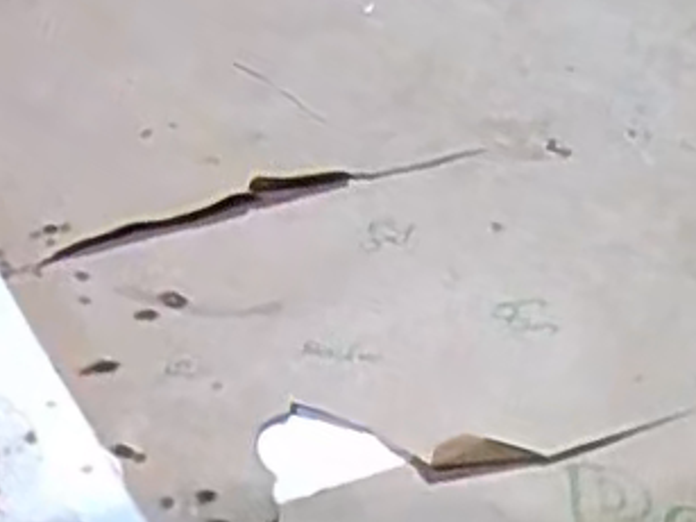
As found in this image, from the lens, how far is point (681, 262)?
0.71m

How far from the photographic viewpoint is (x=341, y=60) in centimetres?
88.3

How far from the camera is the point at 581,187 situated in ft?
2.51

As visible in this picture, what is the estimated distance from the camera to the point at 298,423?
1.921 ft

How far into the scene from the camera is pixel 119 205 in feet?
2.33

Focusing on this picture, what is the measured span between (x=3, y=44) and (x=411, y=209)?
330mm

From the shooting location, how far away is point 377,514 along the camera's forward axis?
1.784ft

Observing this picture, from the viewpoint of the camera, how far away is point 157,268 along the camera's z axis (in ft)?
2.21

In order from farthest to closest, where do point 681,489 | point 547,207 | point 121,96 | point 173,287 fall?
point 121,96, point 547,207, point 173,287, point 681,489

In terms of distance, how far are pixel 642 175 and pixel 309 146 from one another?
19.9 cm

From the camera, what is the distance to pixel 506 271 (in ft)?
2.26

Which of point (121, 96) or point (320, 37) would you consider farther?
point (320, 37)

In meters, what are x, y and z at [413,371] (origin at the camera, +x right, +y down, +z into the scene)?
(0.031, 0.052, 0.618)

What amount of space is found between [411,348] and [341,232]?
4.07 inches

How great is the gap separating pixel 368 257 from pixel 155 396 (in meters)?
0.16

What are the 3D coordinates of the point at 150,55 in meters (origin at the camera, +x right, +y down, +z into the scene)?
(-0.134, -0.140, 0.882)

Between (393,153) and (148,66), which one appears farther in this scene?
(148,66)

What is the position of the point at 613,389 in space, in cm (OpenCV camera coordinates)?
(12.2, 5.9, 60.6)

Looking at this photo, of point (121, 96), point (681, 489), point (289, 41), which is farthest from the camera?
point (289, 41)

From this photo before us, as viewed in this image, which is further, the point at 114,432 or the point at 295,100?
the point at 295,100

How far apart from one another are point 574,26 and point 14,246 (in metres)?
0.45

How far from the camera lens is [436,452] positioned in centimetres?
56.0

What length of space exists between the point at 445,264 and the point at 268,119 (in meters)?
0.19
